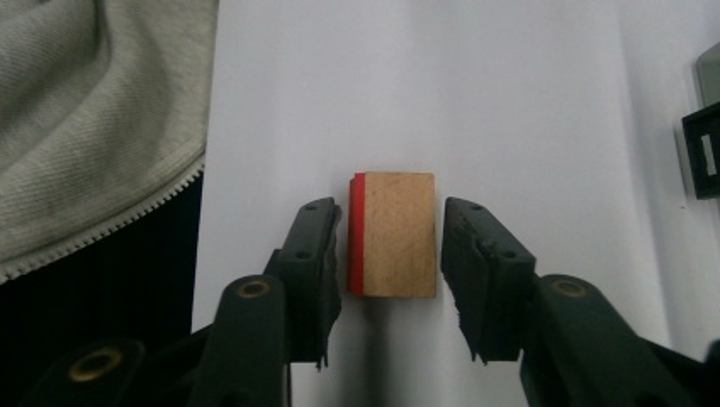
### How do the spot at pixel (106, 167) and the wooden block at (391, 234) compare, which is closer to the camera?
the wooden block at (391, 234)

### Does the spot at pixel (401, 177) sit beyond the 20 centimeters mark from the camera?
no

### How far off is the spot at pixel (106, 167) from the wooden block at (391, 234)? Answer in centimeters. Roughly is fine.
around 11 centimeters

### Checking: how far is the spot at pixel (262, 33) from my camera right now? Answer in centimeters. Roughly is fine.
around 13 centimeters

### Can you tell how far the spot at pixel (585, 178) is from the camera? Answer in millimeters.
around 120 millimeters

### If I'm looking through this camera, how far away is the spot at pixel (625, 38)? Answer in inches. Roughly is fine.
around 5 inches

